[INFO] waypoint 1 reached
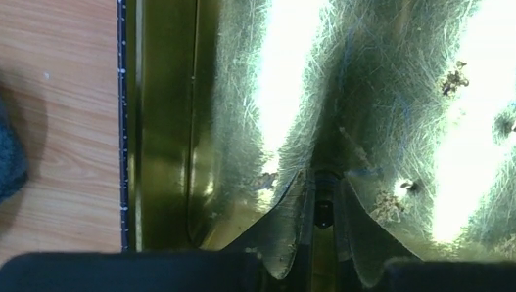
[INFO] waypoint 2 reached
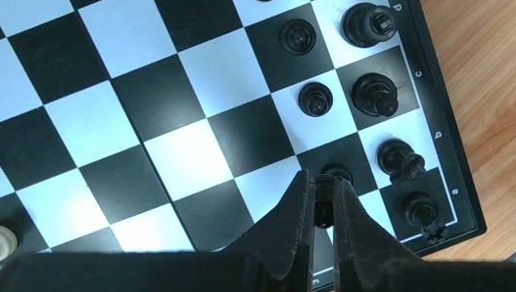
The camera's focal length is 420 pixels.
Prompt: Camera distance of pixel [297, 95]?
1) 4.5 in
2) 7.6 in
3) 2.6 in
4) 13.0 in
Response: 2

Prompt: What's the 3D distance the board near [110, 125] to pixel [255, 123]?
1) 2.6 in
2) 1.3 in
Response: 1

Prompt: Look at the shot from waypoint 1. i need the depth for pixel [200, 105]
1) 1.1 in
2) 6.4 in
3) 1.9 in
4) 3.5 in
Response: 2

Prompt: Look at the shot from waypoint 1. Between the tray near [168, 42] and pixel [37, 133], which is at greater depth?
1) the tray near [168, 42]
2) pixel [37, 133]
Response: 2

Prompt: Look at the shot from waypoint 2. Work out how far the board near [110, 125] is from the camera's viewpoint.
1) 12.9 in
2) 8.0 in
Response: 2

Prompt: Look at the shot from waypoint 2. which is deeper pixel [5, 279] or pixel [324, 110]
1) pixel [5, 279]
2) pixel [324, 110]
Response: 2

